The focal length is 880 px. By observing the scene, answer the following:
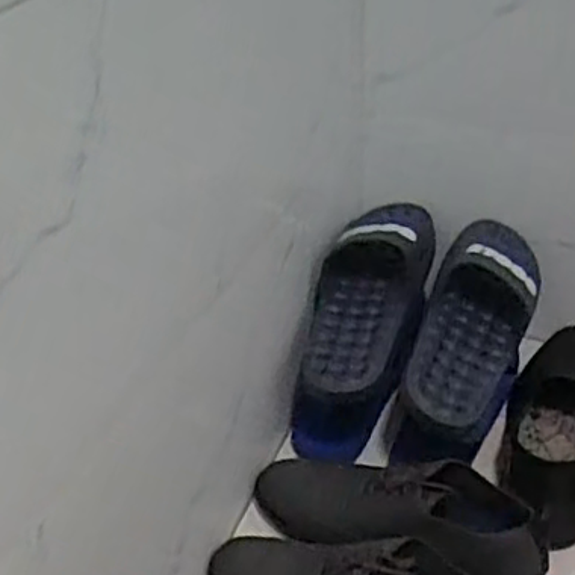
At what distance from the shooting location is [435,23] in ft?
3.025

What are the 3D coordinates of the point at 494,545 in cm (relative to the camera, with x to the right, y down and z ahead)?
(18.2, 22.6, 78.6)

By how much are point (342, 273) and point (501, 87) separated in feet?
0.899

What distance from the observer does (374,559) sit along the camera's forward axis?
771 millimetres

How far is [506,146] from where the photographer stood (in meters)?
1.041

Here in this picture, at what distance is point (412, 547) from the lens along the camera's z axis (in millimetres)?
768

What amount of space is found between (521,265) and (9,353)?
554mm

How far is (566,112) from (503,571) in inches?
19.65

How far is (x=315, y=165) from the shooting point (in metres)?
1.104

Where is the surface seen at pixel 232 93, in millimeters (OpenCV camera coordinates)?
(-65, -228, 1030)

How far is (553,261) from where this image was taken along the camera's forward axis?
104.6 centimetres

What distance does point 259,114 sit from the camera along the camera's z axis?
1050 millimetres

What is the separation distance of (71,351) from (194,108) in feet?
1.044

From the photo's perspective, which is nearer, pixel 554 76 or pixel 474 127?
pixel 554 76

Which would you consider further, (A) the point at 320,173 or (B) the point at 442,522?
(A) the point at 320,173

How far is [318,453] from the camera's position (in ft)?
3.228

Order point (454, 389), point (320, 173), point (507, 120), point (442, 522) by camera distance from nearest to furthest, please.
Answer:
point (442, 522) → point (454, 389) → point (507, 120) → point (320, 173)

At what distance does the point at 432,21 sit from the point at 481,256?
0.257 m

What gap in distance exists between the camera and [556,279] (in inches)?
41.54

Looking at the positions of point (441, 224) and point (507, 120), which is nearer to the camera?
point (507, 120)

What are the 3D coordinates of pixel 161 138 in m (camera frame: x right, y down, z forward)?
(-0.159, -0.189, 1.122)

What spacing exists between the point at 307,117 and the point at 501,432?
42.9 cm

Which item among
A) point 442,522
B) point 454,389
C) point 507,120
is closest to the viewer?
point 442,522
